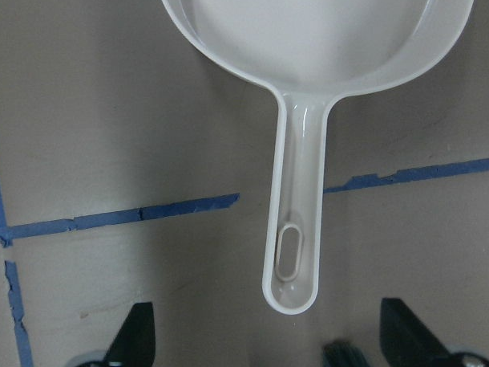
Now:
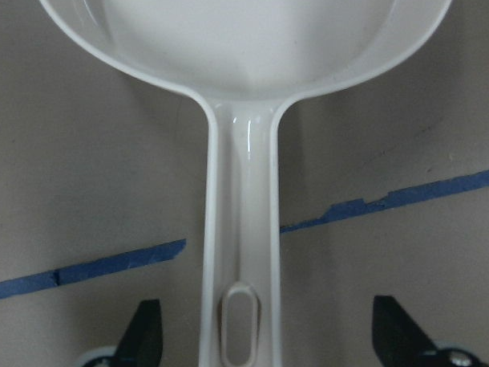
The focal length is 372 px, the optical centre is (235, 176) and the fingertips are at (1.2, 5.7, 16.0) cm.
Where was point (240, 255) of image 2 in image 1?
[291, 204]
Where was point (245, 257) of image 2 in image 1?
[295, 205]
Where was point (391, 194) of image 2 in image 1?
[399, 172]
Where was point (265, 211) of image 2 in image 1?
[314, 175]
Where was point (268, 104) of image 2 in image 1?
[321, 98]
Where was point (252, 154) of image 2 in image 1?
[306, 133]
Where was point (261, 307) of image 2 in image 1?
[305, 240]
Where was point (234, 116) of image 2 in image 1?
[295, 104]
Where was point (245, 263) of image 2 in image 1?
[295, 209]
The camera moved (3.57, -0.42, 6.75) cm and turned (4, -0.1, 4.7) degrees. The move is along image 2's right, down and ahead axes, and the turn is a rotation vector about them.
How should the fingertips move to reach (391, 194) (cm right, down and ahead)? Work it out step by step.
Same point in image 1: (399, 172)
Lens distortion: small, but the point shifts too little to triangulate reliably
Depth by eye ≈ 22.8 cm
Right of the camera = (x - centre x) × depth / focal length = (391 - 235) × 22.8 / 372 = 9.6 cm
Down from the camera = (y - centre y) × depth / focal length = (194 - 176) × 22.8 / 372 = 1.1 cm
Offset = (right, down, depth) - fingertips = (9.6, 1.1, 22.8) - (1.2, 5.7, 16.0) = (8.4, -4.6, 6.8) cm
Is that point where the fingertips would close? no
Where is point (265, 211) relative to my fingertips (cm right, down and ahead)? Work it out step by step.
Same point in image 1: (314, 175)
Lens distortion: small
Without the rotation = (314, 175) rotated by (-4, 0.1, -4.7) degrees = (316, 194)
Disparity in x = 316 - 265 = 51 px
Pixels from centre = 316 - 235 = 81 px
Depth = (focal length × move right - pixels from centre × move ahead) / disparity = (372 × 3.57 - 81 × 6.75) / 51 = (1328.04 - 546.75) / 51 = 781.29 / 51 = 15.3 cm
Right of the camera = (x - centre x) × depth / focal length = (265 - 235) × 15.3 / 372 = 1.2 cm
Down from the camera = (y - centre y) × depth / focal length = (211 - 176) × 15.3 / 372 = 1.4 cm
Offset = (right, down, depth) - fingertips = (1.2, 1.4, 15.3) - (1.2, 5.7, 16.0) = (0.0, -4.3, -0.7) cm
Is that point where the fingertips would close? no
